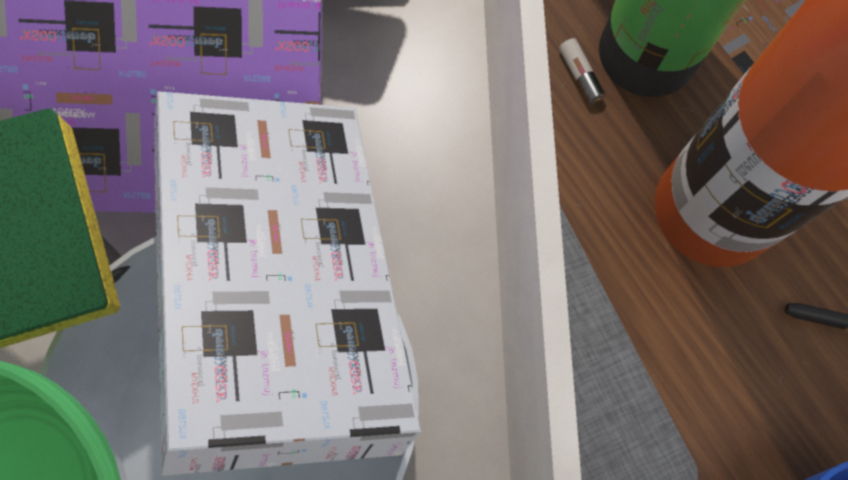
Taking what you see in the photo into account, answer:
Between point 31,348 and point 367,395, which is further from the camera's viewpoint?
point 31,348

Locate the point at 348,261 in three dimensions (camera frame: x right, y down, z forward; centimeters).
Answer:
(-3.8, 1.1, 40.2)

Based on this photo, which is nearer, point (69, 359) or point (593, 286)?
point (69, 359)

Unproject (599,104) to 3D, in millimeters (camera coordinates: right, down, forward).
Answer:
(131, -101, 602)

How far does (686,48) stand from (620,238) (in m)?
0.14

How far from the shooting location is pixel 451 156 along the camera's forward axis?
58.5cm

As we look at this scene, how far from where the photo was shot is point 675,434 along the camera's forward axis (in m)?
0.53

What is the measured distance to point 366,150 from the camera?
585 millimetres

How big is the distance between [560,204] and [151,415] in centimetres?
31.4

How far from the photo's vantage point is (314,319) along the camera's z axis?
1.238ft

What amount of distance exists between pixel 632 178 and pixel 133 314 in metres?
0.35

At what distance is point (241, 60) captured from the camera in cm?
49.1

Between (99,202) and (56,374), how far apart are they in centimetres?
11.7

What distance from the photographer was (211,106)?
43.1cm

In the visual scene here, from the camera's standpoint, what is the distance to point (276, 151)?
0.43 meters

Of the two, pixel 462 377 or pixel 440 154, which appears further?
pixel 440 154

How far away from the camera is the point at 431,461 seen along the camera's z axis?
20.61 inches

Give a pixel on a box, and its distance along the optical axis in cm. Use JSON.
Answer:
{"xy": [272, 290], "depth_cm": 37.9}
